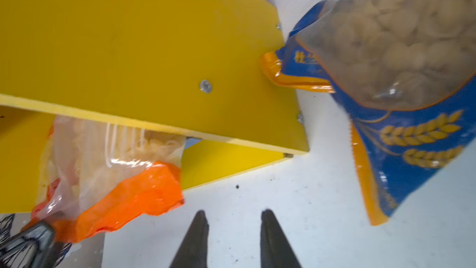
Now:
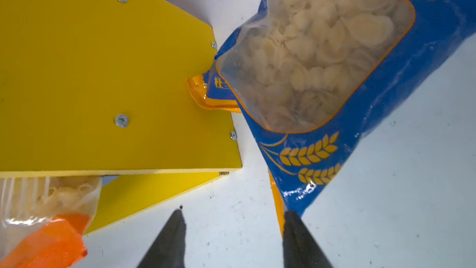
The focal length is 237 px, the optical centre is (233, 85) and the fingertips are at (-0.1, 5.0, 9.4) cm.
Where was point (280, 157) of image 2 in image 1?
[380, 135]
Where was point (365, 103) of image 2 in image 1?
out of view
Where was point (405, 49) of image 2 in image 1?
out of view
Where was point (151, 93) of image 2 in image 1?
[228, 64]
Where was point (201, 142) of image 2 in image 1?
[271, 119]
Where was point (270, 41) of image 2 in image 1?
[357, 16]
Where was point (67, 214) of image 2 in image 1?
[164, 162]
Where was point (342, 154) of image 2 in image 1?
[466, 135]
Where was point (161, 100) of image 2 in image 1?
[236, 73]
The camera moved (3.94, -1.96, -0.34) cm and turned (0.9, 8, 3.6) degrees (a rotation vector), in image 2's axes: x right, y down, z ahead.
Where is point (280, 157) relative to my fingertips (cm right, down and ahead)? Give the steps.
In image 1: (380, 135)
Lens distortion: small
Corrected for the turn = (380, 135) rotated by (-0.9, -8, -3.6) degrees = (341, 127)
Parallax in x = 341 - 280 = 61 px
Pixels from centre = 341 - 233 = 108 px
Depth = (focal length · move right - pixels from centre · move ahead) / parallax = (237 · 3.94 - 108 · (-0.34)) / 61 = (933.78 - (-36.72)) / 61 = 970.5 / 61 = 15.9 cm
Right of the camera ≈ 3.1 cm
Down from the camera ≈ 4.5 cm
From the fingertips = (right, down, depth) - fingertips = (3.1, 4.5, 15.9) - (-0.1, 5.0, 9.4) = (3.2, -0.5, 6.5) cm
Between the fingers? no
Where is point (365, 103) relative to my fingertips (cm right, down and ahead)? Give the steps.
In image 1: out of view, so can't triangulate
Depth by eye ≈ 14.5 cm
Right of the camera = (x - centre x) · depth / focal length = (365 - 233) · 14.5 / 237 = 8.1 cm
Down from the camera = (y - centre y) · depth / focal length = (103 - 85) · 14.5 / 237 = 1.1 cm
From the fingertips = (right, down, depth) - fingertips = (8.1, 1.1, 14.5) - (-0.1, 5.0, 9.4) = (8.2, -3.9, 5.1) cm
Between the fingers? no
